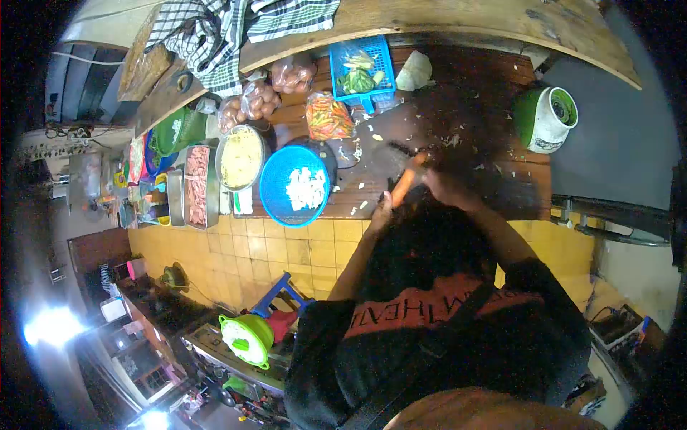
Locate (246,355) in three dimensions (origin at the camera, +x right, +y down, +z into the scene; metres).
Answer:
(-0.639, 0.854, 1.050)

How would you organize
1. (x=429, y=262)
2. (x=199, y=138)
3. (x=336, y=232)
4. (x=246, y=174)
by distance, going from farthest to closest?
(x=336, y=232), (x=199, y=138), (x=246, y=174), (x=429, y=262)

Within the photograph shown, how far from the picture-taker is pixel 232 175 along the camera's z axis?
0.671m

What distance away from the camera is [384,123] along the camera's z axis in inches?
23.86

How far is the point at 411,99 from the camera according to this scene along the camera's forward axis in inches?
22.85

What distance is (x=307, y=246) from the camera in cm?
156.1

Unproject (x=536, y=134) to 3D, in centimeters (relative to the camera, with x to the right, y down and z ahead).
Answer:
(51.1, -22.4, 41.3)

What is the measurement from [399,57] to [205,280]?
2.637 meters

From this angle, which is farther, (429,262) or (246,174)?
(246,174)

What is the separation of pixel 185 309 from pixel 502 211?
2682 millimetres

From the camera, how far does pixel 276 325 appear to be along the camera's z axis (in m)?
1.189

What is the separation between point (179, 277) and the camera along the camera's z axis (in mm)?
2055

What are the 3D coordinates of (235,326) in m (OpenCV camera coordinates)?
(-0.661, 0.627, 1.020)

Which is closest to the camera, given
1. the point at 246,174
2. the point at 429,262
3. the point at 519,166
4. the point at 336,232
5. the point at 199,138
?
the point at 429,262

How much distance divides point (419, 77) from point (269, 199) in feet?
1.902

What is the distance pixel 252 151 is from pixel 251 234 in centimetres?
123.1

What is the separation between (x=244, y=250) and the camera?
1.723 meters

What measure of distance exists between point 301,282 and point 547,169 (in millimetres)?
1677

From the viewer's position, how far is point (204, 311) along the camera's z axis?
5.841 feet

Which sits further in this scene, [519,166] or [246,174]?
[246,174]

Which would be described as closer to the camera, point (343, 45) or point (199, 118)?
point (343, 45)

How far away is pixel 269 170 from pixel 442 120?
53.6 cm

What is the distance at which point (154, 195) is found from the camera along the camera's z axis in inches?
33.24
